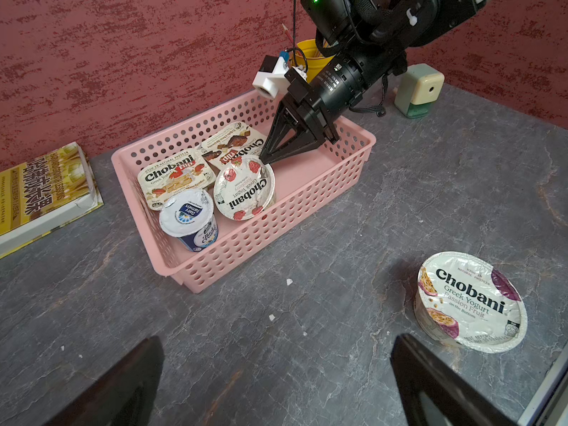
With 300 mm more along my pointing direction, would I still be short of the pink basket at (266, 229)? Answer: no
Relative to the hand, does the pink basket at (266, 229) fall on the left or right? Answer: left
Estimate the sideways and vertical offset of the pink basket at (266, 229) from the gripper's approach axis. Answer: left: 15 mm, down: 78 mm
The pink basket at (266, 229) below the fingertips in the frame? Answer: no
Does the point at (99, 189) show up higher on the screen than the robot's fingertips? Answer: yes
